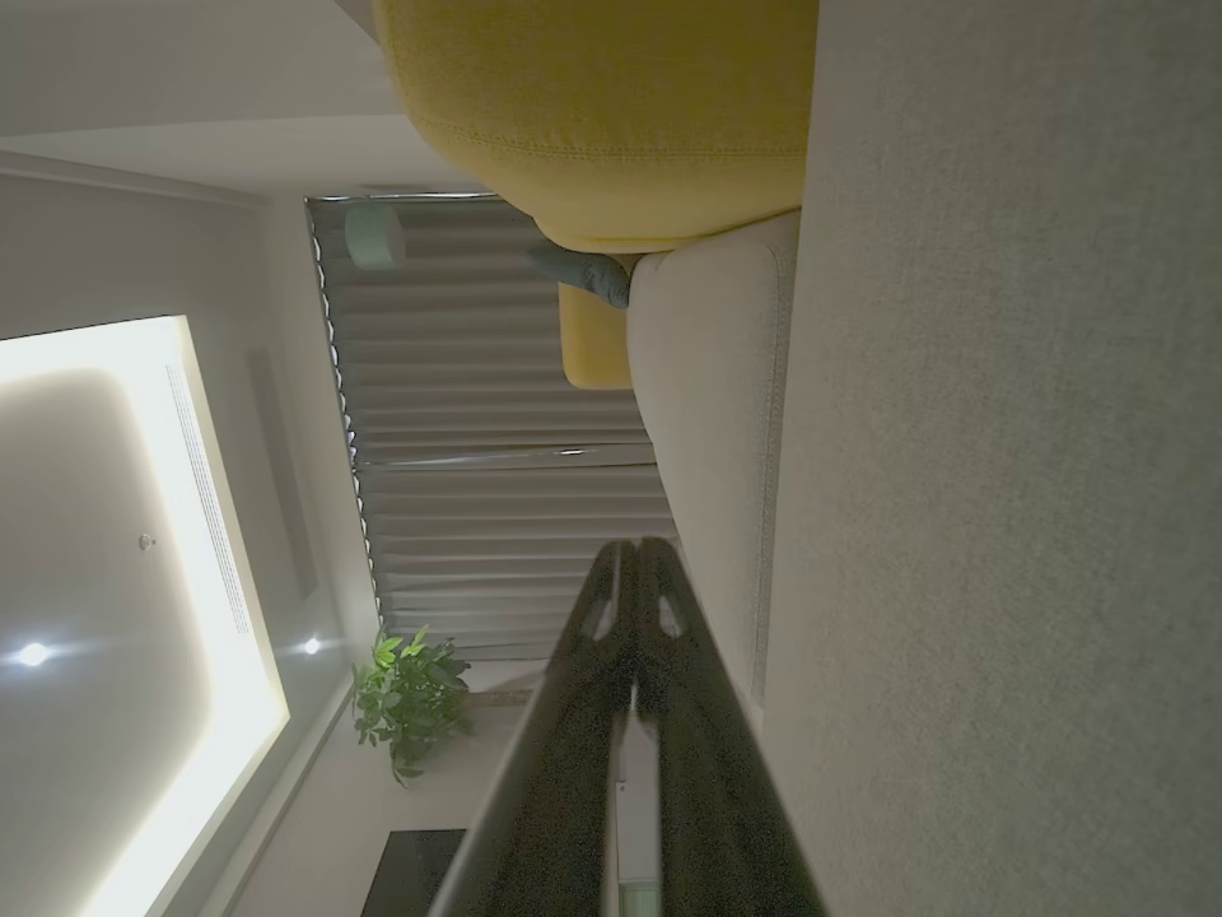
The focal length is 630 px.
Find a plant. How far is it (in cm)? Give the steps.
Pixel: (409, 699)
Edges: (359, 741), (453, 657)
Apparent size = sqrt((453 - 359)^2 + (741 - 657)^2) = 126 px
Actual size ≈ 72.0 cm
Distance from the camera = focal length * actual size / apparent size = 630 * 72.0 / 126 = 360.0 cm
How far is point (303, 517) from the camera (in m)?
4.03
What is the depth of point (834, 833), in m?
0.32
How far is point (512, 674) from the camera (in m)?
4.42
